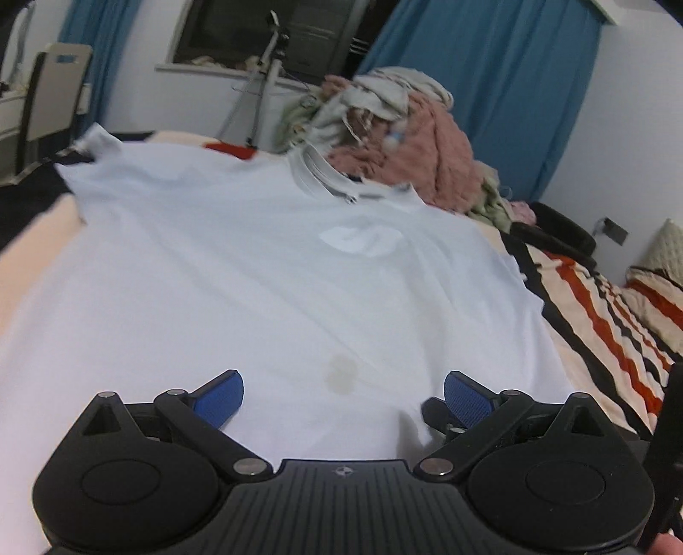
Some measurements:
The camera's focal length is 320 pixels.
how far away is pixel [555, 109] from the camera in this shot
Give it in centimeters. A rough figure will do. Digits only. 143
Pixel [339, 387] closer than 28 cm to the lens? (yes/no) yes
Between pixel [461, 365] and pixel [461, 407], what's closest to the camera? pixel [461, 407]
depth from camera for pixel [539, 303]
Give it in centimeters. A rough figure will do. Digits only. 46
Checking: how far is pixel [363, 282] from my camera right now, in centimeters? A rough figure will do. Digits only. 30
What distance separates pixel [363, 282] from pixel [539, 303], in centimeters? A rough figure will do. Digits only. 35
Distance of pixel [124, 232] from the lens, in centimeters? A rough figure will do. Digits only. 22
